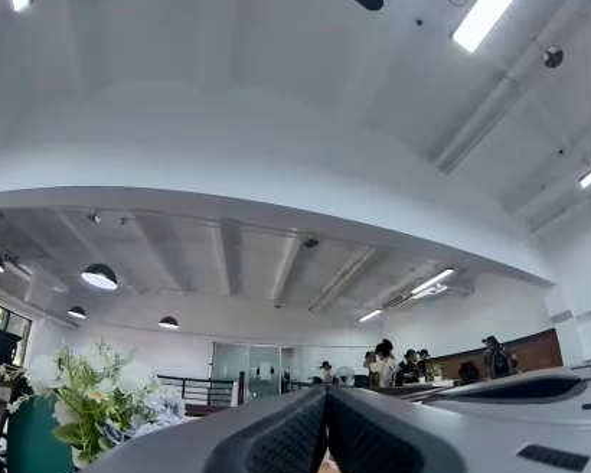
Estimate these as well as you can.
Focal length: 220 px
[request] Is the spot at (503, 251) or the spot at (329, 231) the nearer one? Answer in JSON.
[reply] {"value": "spot at (329, 231)"}
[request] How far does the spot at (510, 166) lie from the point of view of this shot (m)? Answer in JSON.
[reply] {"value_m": 2.17}
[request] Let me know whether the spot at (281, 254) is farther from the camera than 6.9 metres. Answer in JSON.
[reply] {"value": false}
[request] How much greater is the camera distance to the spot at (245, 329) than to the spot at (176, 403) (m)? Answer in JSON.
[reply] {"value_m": 5.65}
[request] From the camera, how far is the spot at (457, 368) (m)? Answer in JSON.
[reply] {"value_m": 3.48}
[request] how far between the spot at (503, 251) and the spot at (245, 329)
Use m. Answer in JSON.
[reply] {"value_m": 6.13}
